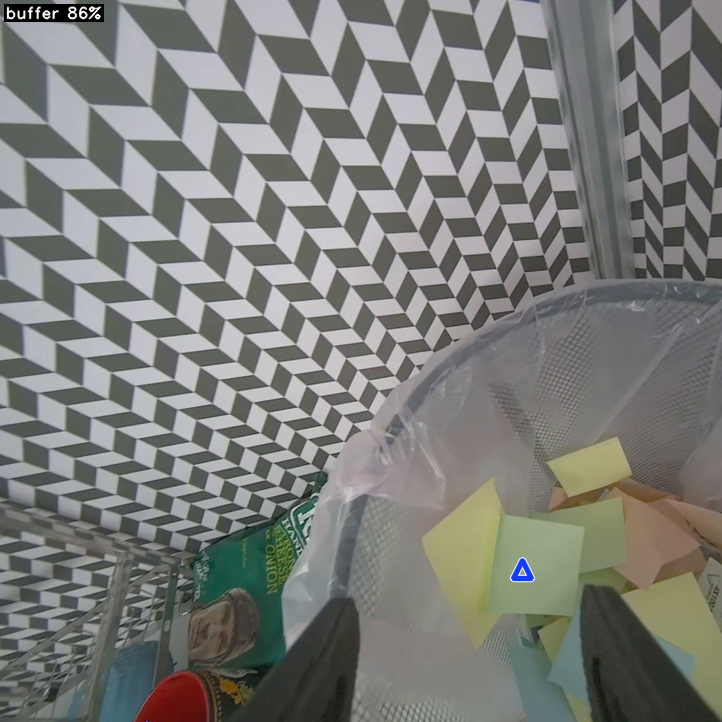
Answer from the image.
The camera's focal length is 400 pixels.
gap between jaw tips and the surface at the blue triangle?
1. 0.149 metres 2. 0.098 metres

1

